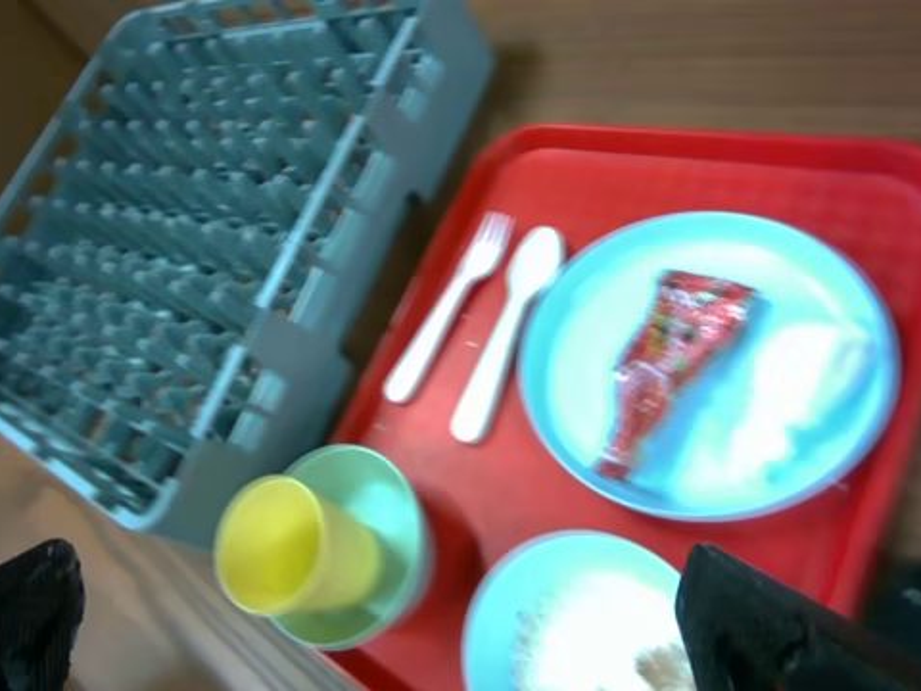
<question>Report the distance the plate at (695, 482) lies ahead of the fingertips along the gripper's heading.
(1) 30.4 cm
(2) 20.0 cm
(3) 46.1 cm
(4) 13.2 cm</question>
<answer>2</answer>
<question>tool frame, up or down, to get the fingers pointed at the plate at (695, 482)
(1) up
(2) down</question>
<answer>2</answer>
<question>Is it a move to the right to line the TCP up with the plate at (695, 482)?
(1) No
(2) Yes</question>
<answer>2</answer>
